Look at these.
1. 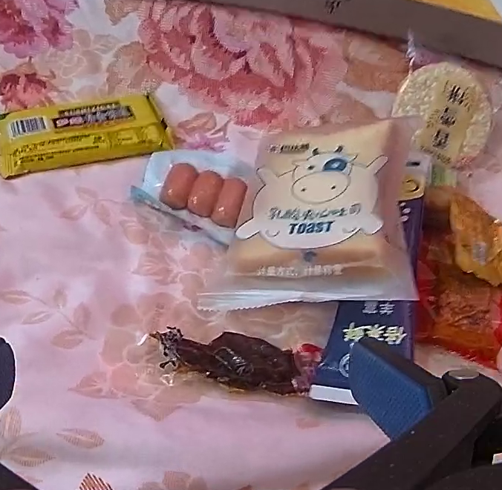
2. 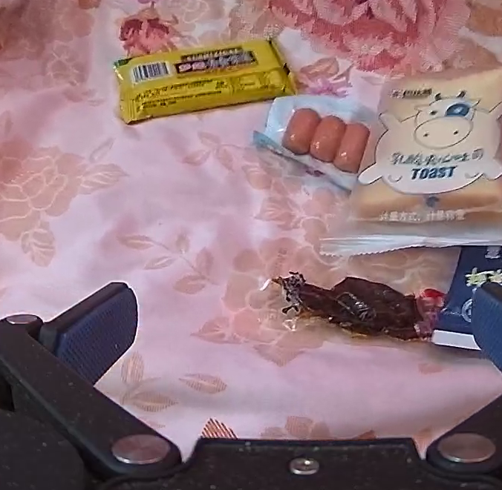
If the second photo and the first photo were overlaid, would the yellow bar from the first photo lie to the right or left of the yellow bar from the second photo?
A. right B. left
B
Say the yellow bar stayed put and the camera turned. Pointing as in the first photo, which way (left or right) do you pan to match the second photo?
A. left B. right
A
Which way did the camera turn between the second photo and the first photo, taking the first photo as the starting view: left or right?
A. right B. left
B
